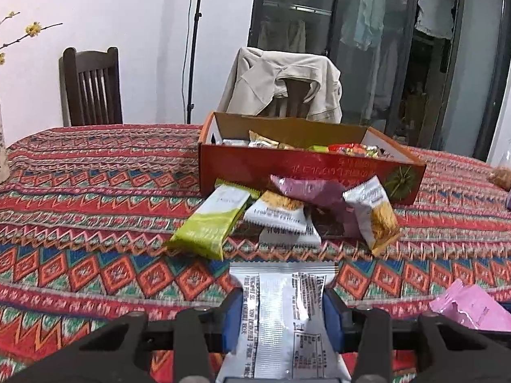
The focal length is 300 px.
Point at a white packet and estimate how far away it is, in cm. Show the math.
Pixel: (276, 211)
Edges: (252, 205), (305, 218)
Apparent span = √((305 - 252)² + (218 - 205)²) = 55 px
Real span ≈ 6.0 cm
Distance = focal length · real span / apparent span = 300 · 6.0 / 55 = 32.7 cm
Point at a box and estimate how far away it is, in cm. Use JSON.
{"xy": [245, 165], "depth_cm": 38.0}
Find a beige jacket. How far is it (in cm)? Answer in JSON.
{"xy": [258, 74], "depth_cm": 126.6}
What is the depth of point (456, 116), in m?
2.285
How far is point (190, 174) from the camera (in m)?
0.448
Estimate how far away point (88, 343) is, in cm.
6.8
